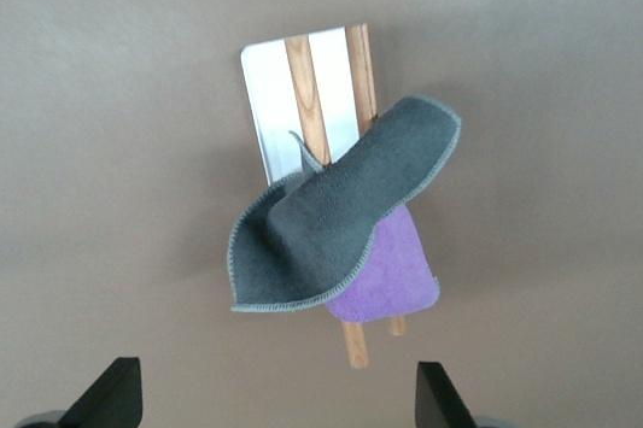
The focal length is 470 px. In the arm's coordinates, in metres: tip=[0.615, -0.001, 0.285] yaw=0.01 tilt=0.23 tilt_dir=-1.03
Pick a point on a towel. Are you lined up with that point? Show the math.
Towel: at (337, 212)
Spot straight below the gripper: (263, 208)
Gap right in the image ≈ 0.045 m
Gap up in the image ≈ 0.021 m
Image right, in the arm's axes = (cos(yaw), sin(yaw)) = (cos(0.01), sin(0.01)) = (1.000, 0.010)
Image up, in the arm's axes = (-sin(yaw), cos(yaw)) = (-0.010, 1.000)
Move = gap right · image right + gap up · image up = 0.045 · (1.000, 0.010) + 0.021 · (-0.010, 1.000) = (0.045, 0.021) m
New position = tip + move = (0.615, -0.001) + (0.045, 0.021) = (0.660, 0.020) m
Length of the move = √(0.045² + 0.021²) = 0.050 m
Lined up (within 0.02 m)? 0.050 ≥ 0.02, so no
